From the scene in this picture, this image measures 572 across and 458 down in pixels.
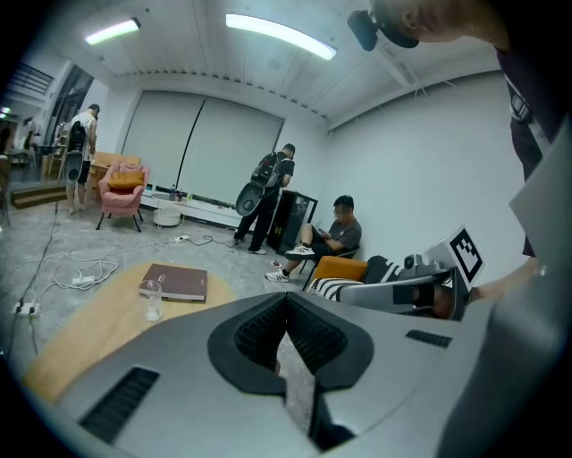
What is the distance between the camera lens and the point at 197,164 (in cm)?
241.6

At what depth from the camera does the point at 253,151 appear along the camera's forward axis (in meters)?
2.696

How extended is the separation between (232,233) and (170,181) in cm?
184.6

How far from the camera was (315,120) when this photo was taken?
263.0 cm

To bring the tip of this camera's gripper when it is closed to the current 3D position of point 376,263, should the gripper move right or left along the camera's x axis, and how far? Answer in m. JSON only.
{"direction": "right", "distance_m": 0.927}

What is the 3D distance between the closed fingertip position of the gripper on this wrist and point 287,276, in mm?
1548

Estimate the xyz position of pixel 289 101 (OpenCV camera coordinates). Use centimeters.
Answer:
(6.1, -272.2, 235.0)

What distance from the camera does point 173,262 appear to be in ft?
3.772

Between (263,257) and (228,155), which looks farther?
(228,155)

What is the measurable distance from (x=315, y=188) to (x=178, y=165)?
309.1 cm

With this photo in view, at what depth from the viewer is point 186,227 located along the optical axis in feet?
6.955

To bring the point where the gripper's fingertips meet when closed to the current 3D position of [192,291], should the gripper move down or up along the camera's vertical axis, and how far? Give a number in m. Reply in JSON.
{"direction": "down", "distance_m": 0.190}

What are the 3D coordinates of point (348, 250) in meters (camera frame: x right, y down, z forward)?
(0.681, 0.274, 1.400)

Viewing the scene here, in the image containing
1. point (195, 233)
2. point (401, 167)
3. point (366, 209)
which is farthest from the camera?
point (195, 233)

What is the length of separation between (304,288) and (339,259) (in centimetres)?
60.9

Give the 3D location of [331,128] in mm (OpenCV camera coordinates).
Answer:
(1032, -2236, 2636)

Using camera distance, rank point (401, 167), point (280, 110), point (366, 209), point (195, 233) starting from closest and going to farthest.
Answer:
point (401, 167), point (366, 209), point (195, 233), point (280, 110)

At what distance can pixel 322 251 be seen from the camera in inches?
54.77

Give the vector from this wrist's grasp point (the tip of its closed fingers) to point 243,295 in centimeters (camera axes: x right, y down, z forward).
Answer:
(-39.4, 58.4, 99.9)

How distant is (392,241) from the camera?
1.197 m

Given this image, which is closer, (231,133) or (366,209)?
(366,209)

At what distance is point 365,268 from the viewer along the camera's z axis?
1.272 meters

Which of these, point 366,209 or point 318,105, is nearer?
point 366,209

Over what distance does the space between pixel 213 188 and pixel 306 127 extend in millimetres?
2472

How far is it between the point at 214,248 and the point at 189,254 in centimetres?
39.4

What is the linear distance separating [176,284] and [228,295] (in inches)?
8.24

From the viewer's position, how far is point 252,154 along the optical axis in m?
2.707
